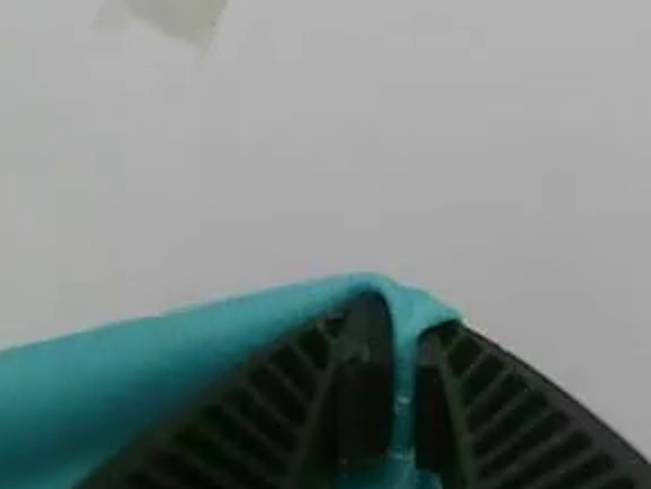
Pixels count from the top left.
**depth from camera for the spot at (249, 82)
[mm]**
578 mm

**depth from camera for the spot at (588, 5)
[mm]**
580 mm

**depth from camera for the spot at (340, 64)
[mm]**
579 mm

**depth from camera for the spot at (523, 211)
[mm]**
617 mm

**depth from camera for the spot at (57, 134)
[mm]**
578 mm

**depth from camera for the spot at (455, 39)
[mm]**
580 mm

